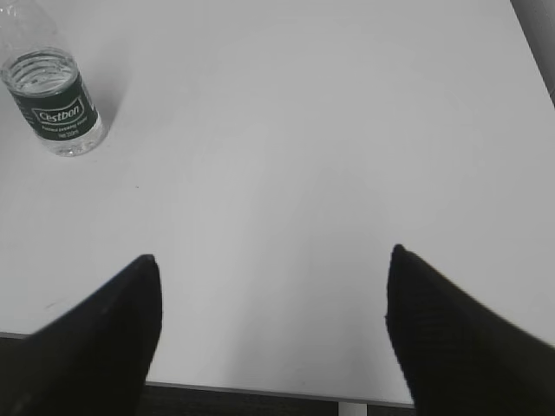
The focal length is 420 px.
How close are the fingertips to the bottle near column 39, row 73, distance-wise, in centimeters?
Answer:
Close to 31.9 centimeters.
